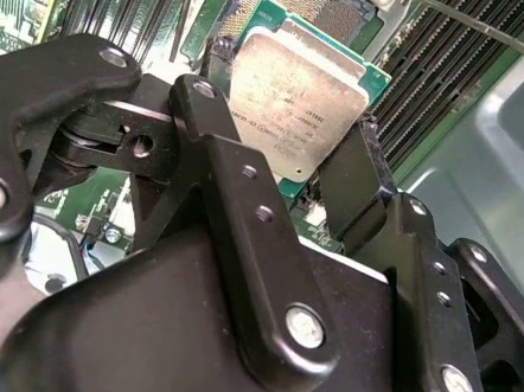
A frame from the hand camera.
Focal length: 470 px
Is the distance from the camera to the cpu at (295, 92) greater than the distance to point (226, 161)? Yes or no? yes
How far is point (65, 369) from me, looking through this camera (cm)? approx. 5.3 centimetres
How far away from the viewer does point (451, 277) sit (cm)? approx. 10.2 centimetres
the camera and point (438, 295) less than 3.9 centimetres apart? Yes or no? no
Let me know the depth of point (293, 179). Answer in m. approx. 0.166 metres
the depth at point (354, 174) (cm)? approx. 14.6 centimetres
